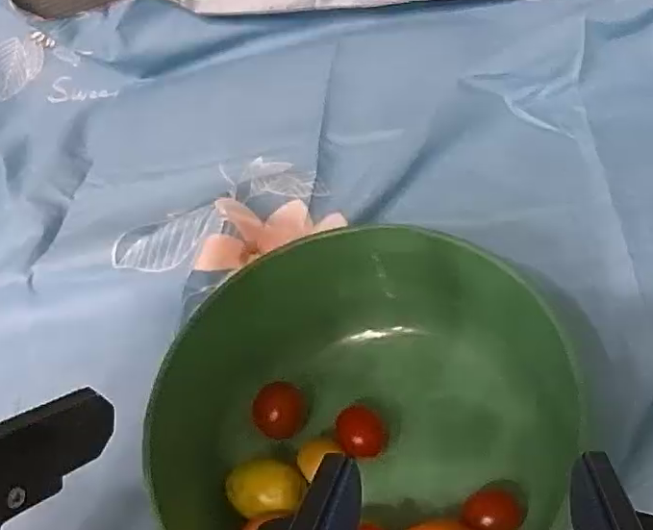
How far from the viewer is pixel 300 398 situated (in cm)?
32.7

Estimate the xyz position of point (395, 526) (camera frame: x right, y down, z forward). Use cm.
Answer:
(3.1, 13.3, 28.1)

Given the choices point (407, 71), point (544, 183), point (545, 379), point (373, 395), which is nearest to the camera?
point (545, 379)

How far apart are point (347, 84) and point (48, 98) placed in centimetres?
37.4

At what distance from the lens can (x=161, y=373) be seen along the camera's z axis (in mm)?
289

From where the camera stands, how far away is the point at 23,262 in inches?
17.81

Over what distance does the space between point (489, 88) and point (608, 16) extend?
0.452ft

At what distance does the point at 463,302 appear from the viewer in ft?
1.000

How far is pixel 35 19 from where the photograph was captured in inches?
21.44

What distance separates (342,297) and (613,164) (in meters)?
0.231

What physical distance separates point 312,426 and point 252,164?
238mm

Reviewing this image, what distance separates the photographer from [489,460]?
288mm

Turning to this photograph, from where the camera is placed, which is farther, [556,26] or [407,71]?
[407,71]

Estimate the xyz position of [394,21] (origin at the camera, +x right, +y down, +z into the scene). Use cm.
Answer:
(5.8, -24.5, 56.0)

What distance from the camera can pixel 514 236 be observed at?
14.88 inches

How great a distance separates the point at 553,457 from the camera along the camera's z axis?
0.258 metres

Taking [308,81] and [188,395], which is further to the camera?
[308,81]

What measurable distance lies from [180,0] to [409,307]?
433mm

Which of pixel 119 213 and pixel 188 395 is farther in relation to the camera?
pixel 119 213

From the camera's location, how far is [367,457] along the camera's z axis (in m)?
0.304

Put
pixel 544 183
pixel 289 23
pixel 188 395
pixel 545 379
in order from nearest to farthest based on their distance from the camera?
pixel 545 379 < pixel 188 395 < pixel 544 183 < pixel 289 23

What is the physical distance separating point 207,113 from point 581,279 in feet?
1.227

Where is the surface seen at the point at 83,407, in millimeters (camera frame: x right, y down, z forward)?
(-58, 31, 127)
